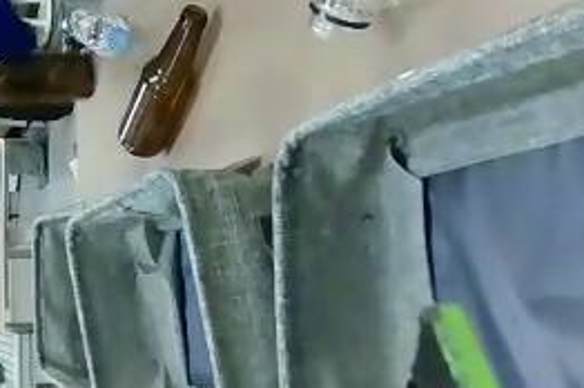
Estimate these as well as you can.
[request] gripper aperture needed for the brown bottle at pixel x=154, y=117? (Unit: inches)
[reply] 2.1 inches
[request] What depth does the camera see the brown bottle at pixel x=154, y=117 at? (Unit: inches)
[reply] 32.8 inches
